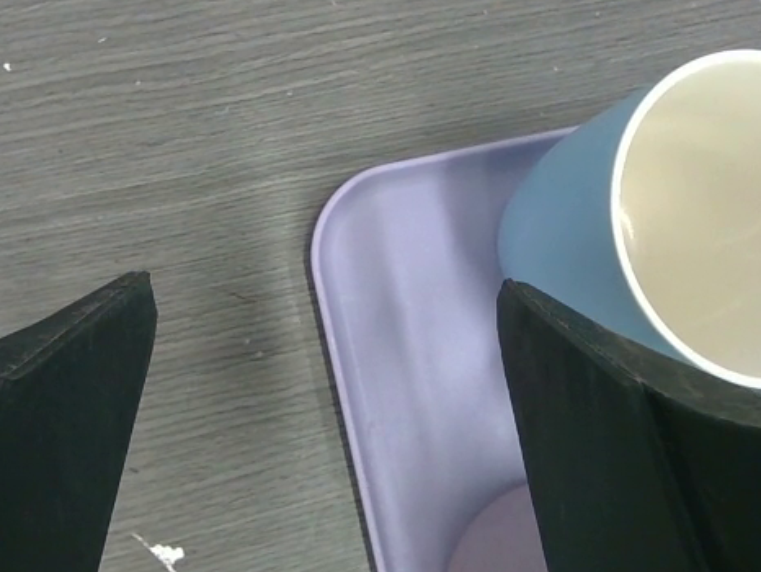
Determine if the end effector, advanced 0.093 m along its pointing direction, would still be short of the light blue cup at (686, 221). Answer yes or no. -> No
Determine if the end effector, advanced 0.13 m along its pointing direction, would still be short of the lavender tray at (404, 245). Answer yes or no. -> No
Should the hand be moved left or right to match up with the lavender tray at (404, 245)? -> Right
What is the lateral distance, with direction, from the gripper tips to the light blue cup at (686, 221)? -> 12.3 cm right
